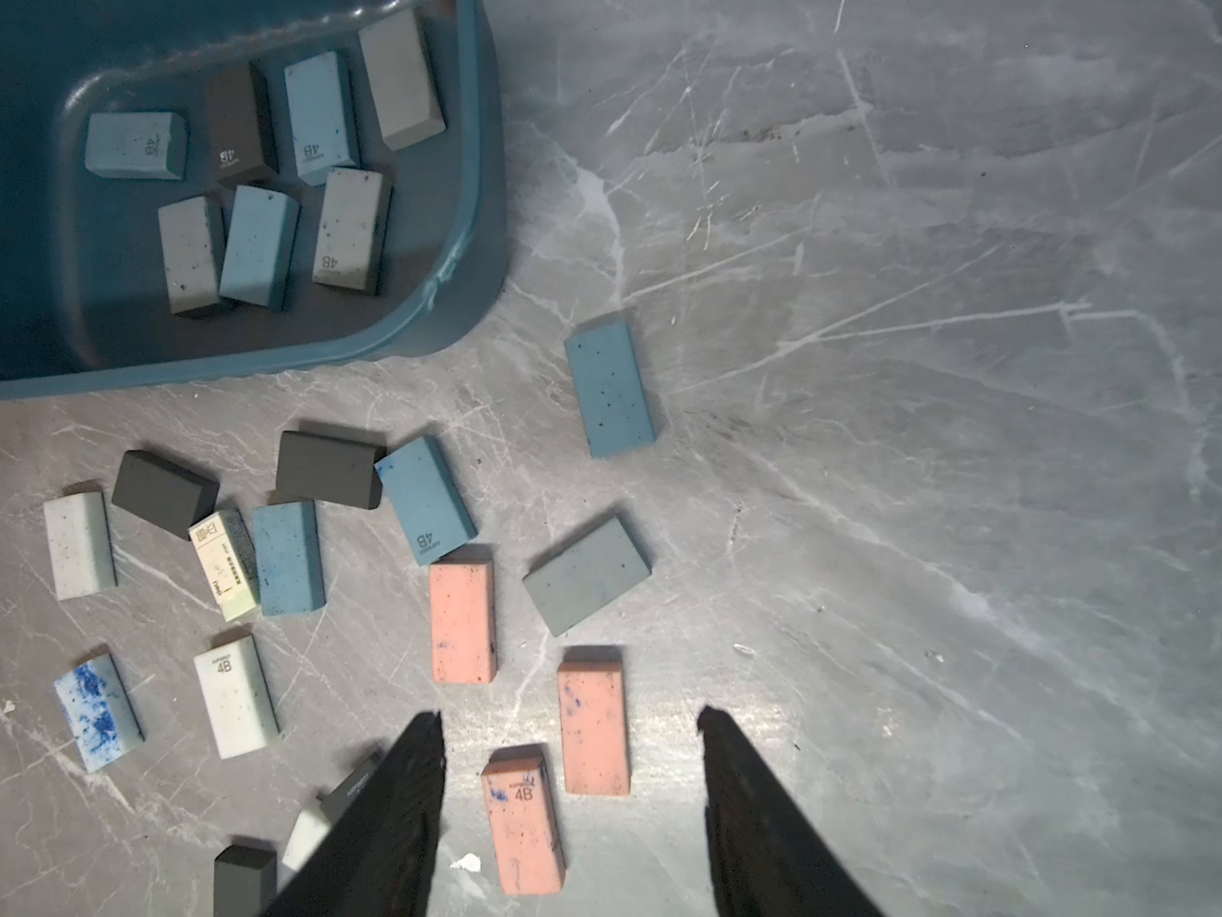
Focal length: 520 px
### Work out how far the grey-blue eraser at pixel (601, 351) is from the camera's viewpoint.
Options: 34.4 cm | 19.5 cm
19.5 cm

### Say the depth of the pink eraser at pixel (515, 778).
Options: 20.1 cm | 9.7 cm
20.1 cm

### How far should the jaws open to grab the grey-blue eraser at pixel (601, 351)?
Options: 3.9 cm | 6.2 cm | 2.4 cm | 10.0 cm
2.4 cm

